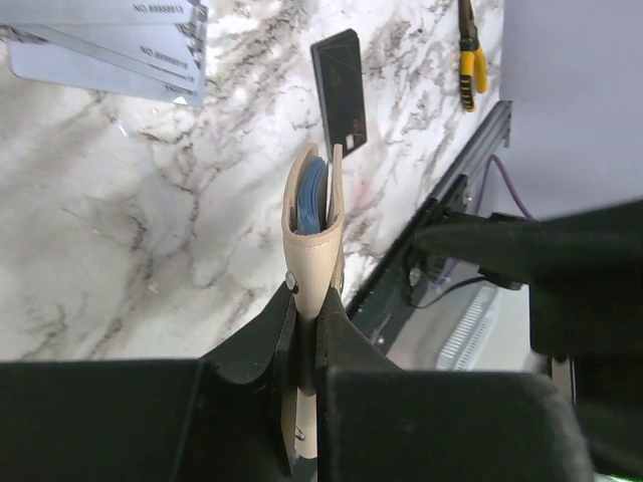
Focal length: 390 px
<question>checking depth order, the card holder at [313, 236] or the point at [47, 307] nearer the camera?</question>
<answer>The card holder at [313, 236].</answer>
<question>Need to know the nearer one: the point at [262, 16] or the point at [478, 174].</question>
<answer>The point at [262, 16].</answer>
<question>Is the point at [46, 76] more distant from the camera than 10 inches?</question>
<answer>No.</answer>
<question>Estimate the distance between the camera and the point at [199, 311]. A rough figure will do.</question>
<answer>10 inches.</answer>
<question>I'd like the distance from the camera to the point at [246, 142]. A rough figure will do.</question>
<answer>10 inches.</answer>
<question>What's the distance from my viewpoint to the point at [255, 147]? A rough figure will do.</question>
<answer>10 inches.</answer>
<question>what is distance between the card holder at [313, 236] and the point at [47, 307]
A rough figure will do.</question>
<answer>6 inches.</answer>
